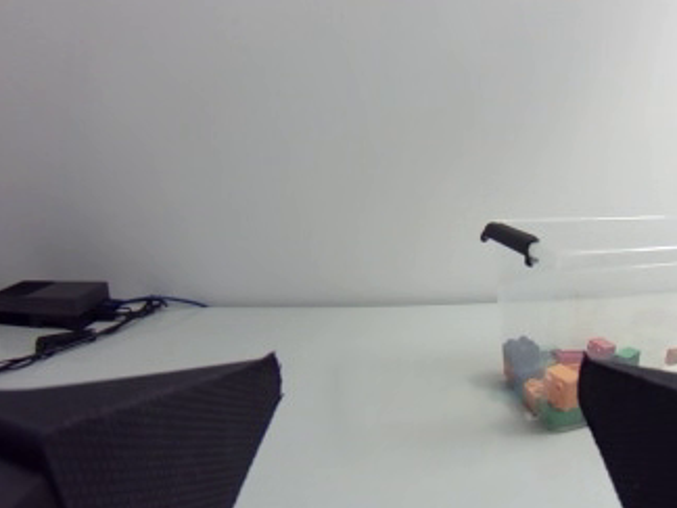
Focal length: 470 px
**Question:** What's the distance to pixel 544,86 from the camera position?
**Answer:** approximately 70.7cm

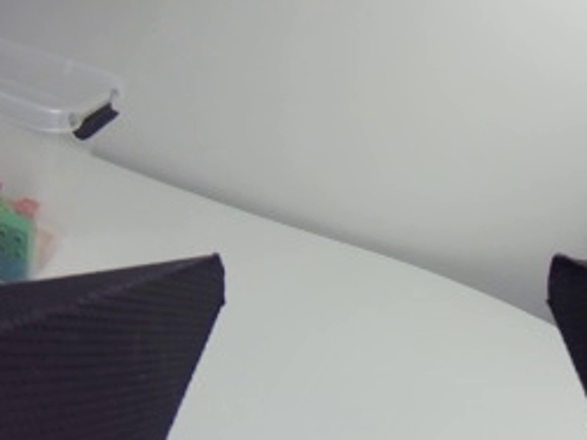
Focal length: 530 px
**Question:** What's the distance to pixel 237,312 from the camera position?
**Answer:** approximately 53.7cm

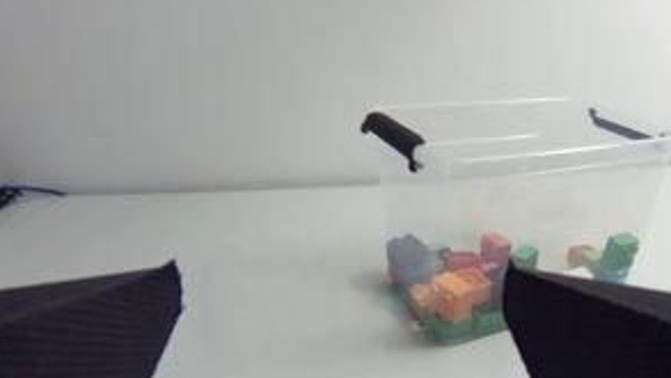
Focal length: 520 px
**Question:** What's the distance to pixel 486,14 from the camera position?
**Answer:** approximately 75.5cm

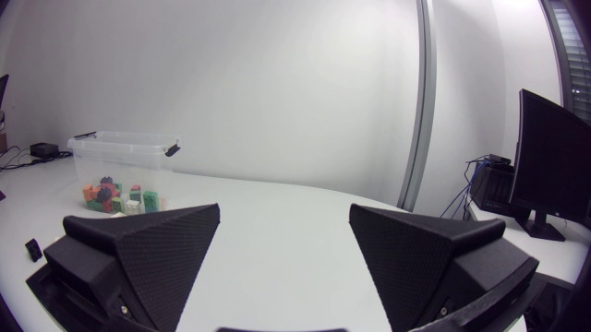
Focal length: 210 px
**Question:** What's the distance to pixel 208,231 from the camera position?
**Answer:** approximately 8.6cm

